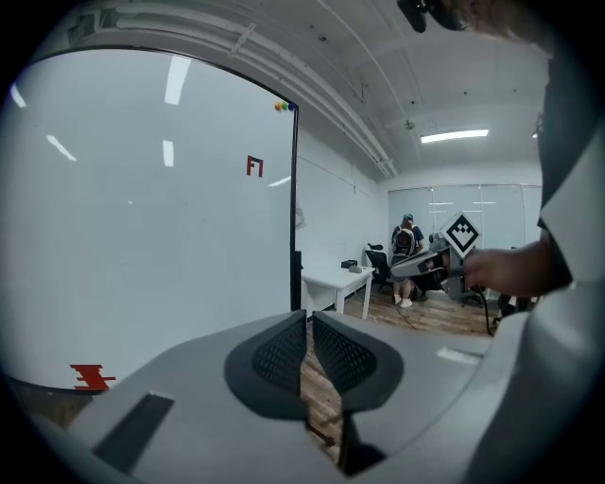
**What's the distance from my viewpoint to the spot at pixel (186,164) in cm?**
23.8 cm or so.

**If I'm looking through this camera, how far away is the spot at pixel (285,334) in cm?**
It's about 7.9 cm away.

**Please give distance of the spot at pixel (243,291) from the spot at pixel (284,125). (in cm)**
Around 54.8 cm.

